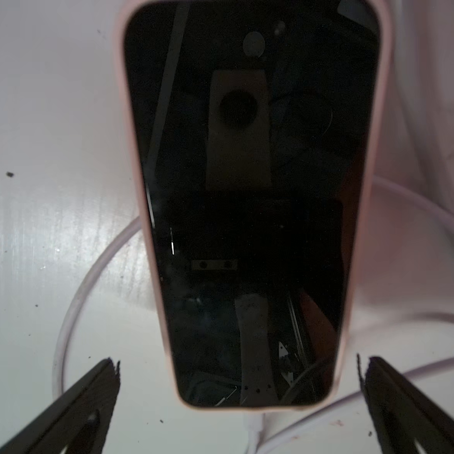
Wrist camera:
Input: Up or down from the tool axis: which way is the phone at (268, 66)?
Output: up
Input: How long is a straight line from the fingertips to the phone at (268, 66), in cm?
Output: 9.7 cm
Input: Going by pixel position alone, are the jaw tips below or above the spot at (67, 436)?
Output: above
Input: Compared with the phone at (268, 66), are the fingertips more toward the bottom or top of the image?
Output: bottom
